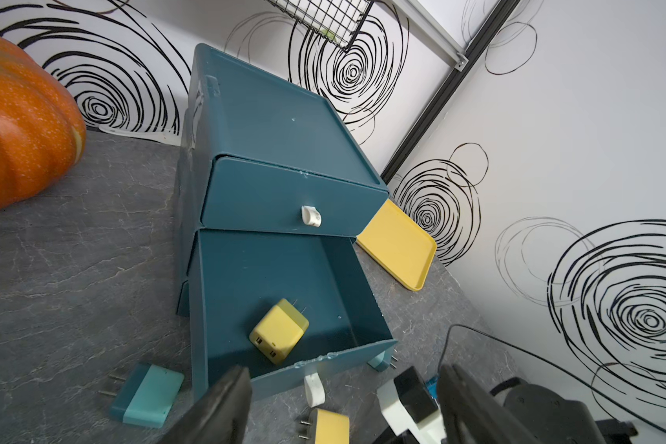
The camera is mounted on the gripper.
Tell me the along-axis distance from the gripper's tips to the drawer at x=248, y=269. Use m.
0.195 metres.

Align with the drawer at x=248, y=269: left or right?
Left.

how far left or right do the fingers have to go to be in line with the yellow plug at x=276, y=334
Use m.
Left 0.064 metres.

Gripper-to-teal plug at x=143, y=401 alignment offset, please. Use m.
Left 0.177 metres, down 0.147 metres.

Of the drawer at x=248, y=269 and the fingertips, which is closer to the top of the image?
The drawer at x=248, y=269.

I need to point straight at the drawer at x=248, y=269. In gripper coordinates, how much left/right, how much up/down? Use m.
Left 0.112 metres, down 0.095 metres.

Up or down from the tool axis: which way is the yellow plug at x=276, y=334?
Down.

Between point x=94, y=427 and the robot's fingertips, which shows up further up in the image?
The robot's fingertips.

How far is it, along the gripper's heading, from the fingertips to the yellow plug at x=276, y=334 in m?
0.122 metres.

